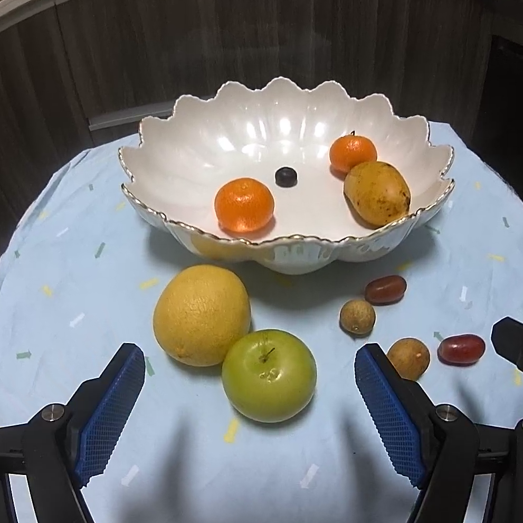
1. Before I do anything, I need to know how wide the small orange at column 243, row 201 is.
approximately 1.8 inches
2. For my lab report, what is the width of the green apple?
approximately 1.8 inches
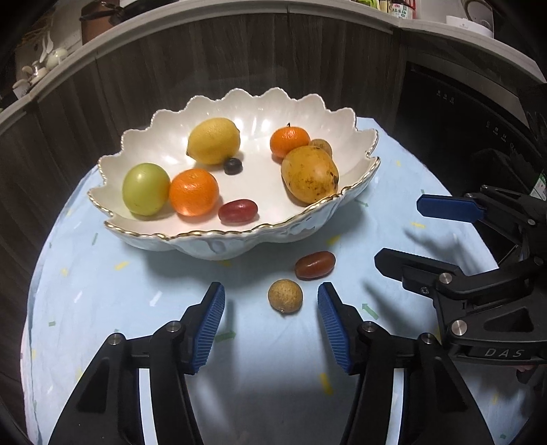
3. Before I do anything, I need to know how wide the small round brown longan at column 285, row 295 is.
approximately 0.9 inches
